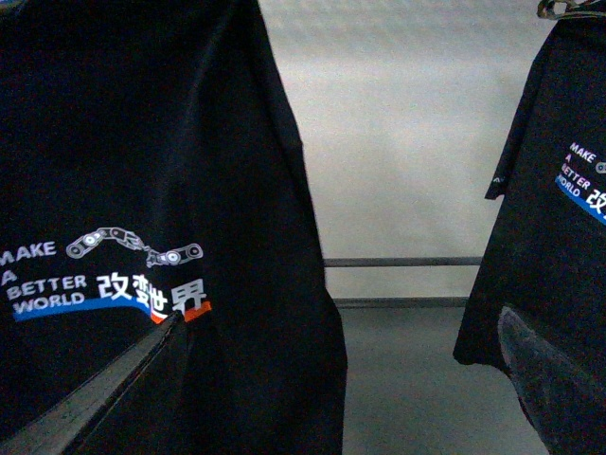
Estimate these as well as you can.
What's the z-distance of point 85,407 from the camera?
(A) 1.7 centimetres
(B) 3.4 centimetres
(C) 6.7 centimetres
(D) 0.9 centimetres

(C) 6.7 centimetres

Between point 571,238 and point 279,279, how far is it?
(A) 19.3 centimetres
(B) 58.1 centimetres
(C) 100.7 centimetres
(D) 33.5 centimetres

(B) 58.1 centimetres

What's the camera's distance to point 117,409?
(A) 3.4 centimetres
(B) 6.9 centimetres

(B) 6.9 centimetres

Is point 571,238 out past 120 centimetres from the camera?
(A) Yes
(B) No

(B) No

